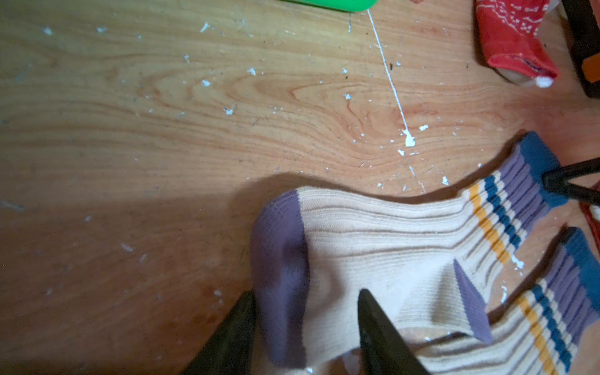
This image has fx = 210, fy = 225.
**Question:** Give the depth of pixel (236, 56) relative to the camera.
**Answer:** approx. 11.8 centimetres

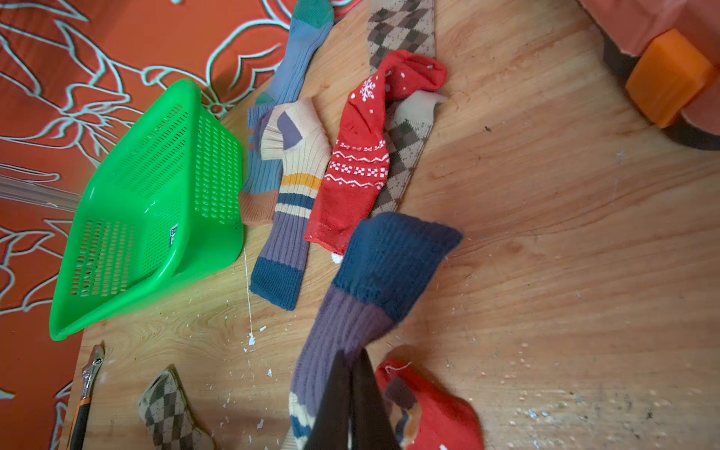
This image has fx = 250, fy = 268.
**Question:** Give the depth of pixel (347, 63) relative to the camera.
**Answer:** approx. 32.8 centimetres

